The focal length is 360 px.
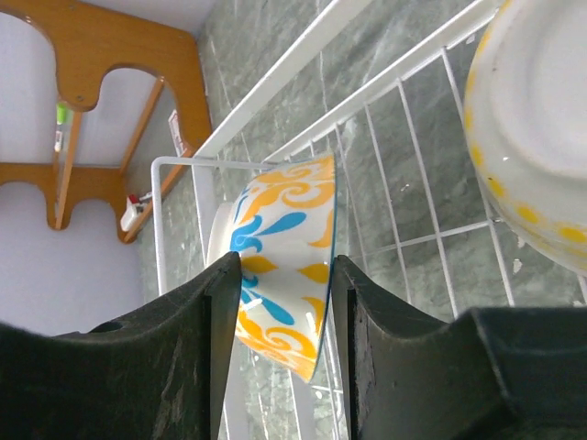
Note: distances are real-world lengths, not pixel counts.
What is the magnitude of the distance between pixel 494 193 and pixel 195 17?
1.673 ft

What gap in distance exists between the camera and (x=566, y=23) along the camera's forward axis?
0.086m

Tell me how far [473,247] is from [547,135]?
0.130 meters

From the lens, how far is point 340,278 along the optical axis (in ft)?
0.403

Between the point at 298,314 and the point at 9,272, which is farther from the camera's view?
the point at 9,272

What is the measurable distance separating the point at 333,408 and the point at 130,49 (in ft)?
1.558

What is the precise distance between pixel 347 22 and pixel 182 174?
0.480m

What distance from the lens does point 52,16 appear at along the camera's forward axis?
0.412 m

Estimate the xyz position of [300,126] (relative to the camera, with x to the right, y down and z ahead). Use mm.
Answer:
(0, -84, 334)

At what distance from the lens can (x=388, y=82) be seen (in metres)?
0.194

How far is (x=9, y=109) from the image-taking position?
1.964 ft

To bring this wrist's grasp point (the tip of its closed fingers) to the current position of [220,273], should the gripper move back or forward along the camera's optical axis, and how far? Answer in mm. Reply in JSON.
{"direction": "back", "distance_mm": 30}

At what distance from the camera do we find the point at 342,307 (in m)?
0.120

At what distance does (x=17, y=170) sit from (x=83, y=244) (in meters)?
0.201

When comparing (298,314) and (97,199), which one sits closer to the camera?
(298,314)

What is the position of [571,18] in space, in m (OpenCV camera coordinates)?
(0.065, -0.047, 0.085)

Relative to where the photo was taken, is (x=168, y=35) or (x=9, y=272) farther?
(x=9, y=272)

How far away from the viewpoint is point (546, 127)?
0.090m

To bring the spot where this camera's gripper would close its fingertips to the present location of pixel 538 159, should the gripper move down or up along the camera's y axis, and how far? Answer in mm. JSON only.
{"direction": "up", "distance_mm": 32}

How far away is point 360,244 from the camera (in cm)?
27.9

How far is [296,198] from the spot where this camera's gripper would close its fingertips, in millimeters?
25

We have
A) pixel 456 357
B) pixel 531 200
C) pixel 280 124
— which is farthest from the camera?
pixel 280 124

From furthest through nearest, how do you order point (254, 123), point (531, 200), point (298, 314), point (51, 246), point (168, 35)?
point (51, 246), point (168, 35), point (254, 123), point (298, 314), point (531, 200)

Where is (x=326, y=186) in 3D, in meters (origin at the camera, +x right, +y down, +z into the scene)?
(0.011, -0.013, 0.152)

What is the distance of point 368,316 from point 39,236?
0.918m

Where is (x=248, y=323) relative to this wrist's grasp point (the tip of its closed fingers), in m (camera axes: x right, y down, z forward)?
(-0.020, 0.029, 0.007)

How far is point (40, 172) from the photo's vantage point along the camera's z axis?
775mm
